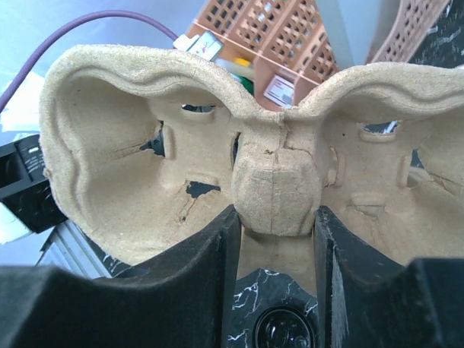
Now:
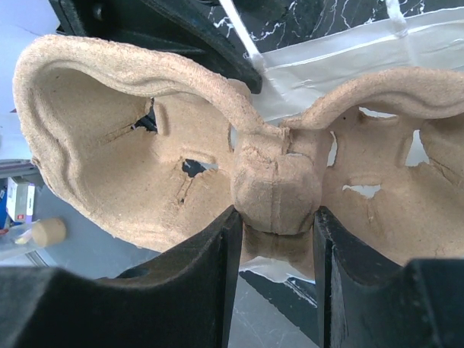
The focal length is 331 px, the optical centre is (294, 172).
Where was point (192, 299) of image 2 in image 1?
on the gripper
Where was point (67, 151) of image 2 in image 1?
moved
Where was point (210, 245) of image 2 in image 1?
on the gripper
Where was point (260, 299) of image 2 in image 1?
out of view
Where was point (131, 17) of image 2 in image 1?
out of view
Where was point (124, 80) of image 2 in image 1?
moved
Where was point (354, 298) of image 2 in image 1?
on the gripper
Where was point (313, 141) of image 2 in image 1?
moved
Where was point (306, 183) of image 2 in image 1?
moved
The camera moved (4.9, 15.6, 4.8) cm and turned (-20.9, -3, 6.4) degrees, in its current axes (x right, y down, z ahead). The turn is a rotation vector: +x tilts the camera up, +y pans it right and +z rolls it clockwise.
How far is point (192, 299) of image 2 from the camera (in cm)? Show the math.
Match in image 1: it moves with the camera, so can't triangulate
Depth by eye ≈ 6.8 cm
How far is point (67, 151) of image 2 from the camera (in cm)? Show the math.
Match in image 1: it moved, so can't triangulate
Depth by eye ≈ 13.7 cm
